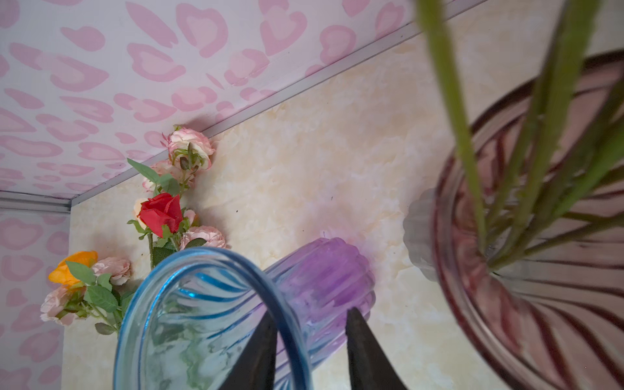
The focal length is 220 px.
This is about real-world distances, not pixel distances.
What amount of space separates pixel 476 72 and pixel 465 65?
0.62 inches

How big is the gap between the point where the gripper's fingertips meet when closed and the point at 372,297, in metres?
0.198

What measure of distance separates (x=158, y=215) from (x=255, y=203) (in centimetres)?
13.1

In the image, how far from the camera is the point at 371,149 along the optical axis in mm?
296

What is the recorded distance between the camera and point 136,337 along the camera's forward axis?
0.342ft

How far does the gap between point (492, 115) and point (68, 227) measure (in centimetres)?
89.9

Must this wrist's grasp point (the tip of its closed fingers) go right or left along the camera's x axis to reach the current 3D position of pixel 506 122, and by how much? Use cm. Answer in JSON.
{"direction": "right", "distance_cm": 6.4}

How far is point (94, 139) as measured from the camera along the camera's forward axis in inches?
15.93

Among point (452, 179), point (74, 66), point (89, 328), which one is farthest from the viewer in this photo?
point (89, 328)

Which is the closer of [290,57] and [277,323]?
[277,323]

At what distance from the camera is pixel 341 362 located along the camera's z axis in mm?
270

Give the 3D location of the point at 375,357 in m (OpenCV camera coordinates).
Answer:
(0.020, 0.045, 0.065)

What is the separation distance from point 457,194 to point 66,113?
20.44 inches

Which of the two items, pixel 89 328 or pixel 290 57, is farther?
pixel 89 328

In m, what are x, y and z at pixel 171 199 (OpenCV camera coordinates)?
(-0.196, 0.005, 0.309)

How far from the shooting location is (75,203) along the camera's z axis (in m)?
0.572

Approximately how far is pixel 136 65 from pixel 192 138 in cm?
10.8

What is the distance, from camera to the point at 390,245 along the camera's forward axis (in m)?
0.270

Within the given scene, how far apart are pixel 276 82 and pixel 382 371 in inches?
15.47

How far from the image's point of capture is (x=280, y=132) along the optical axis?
355mm

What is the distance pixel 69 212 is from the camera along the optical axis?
58.8cm

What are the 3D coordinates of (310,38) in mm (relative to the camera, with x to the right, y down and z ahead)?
(1, -211, 311)

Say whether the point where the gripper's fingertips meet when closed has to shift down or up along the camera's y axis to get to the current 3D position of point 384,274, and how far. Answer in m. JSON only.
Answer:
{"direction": "down", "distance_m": 0.039}

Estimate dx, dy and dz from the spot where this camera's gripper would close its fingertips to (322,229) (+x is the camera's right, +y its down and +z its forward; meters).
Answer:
(0.019, -0.007, 0.210)

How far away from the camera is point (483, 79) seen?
0.853 feet

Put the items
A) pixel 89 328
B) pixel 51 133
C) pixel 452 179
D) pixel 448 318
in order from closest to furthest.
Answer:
1. pixel 452 179
2. pixel 448 318
3. pixel 51 133
4. pixel 89 328

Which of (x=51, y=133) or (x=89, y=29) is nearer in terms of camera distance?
(x=89, y=29)
